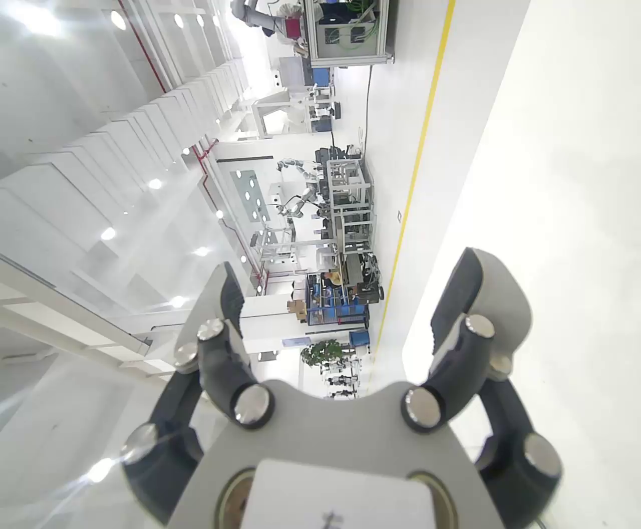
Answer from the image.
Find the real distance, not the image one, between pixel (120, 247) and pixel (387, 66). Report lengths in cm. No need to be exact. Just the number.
535
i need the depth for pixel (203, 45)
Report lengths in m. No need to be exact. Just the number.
5.69
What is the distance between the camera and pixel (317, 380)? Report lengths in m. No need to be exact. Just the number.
6.94
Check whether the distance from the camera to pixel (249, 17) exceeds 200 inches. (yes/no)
no
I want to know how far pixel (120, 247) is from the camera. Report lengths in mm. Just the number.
4166
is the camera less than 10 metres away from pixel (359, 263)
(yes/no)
yes
